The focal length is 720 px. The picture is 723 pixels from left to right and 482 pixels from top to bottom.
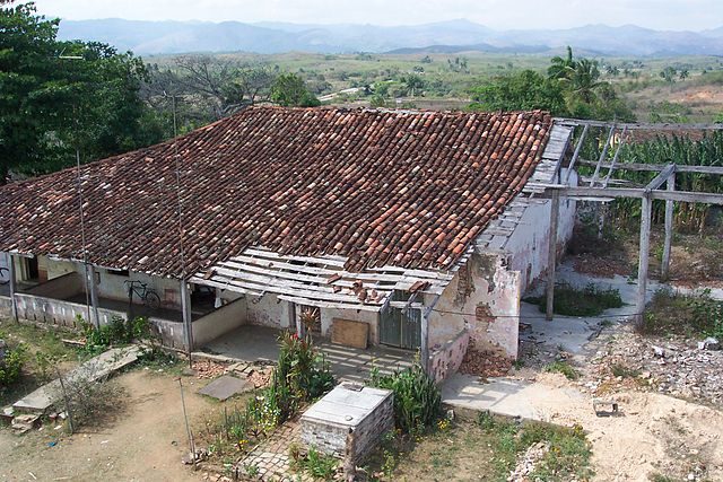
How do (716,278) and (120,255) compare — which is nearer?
(120,255)

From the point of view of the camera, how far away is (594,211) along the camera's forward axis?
25.1 meters

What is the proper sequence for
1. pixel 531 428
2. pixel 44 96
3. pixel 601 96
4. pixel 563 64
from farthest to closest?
pixel 601 96 → pixel 563 64 → pixel 44 96 → pixel 531 428

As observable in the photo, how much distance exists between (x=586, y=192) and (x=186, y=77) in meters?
37.8

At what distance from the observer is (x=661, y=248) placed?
21.7 m

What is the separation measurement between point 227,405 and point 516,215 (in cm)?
690

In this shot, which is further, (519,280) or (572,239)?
(572,239)

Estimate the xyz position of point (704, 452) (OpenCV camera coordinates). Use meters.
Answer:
(5.21, 3.21, 11.00)

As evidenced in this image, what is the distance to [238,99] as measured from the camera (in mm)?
44656

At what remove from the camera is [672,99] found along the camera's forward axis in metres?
73.9

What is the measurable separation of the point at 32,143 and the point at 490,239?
53.1 feet

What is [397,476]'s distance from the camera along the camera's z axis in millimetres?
10719

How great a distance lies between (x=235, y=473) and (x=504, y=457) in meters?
4.12

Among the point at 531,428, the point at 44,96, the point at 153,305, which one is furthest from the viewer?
the point at 44,96

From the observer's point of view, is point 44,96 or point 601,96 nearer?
point 44,96

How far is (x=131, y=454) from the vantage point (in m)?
11.7

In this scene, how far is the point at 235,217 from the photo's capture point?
52.9ft

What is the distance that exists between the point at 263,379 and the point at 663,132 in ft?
104

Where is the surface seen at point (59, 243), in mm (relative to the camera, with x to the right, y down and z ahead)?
(-6823, 51, 16328)

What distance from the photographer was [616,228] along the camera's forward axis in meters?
24.5

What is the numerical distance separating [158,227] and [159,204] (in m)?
1.11

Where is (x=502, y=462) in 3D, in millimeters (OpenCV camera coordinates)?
(2150, 3384, 11055)

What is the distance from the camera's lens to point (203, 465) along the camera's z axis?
11258mm
